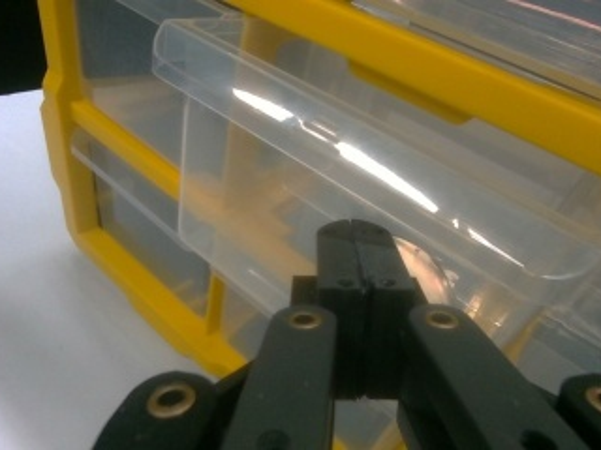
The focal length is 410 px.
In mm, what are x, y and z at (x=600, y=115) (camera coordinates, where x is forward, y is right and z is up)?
(87, 66, 24)

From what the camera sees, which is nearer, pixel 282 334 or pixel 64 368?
pixel 282 334

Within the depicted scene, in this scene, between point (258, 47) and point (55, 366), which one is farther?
point (55, 366)

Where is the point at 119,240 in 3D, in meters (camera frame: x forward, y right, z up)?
(0.280, -0.123, -0.011)

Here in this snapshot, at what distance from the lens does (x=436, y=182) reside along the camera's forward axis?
3.53 inches

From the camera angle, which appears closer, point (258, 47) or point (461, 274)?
point (461, 274)

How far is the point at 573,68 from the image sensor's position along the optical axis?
9.1 cm

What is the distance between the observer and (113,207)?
0.266 metres

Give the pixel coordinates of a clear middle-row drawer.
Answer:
(367, 177)

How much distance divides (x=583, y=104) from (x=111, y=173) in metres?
0.218

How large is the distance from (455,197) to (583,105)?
0.121ft

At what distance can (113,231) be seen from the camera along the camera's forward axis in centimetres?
28.0

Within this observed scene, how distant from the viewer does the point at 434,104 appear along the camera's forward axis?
108 millimetres

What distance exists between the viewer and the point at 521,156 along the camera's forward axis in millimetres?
84

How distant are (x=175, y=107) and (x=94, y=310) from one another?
0.504 ft

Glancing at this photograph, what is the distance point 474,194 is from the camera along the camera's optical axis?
0.086 meters

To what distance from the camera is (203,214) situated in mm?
188

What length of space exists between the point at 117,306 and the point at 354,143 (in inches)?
9.18
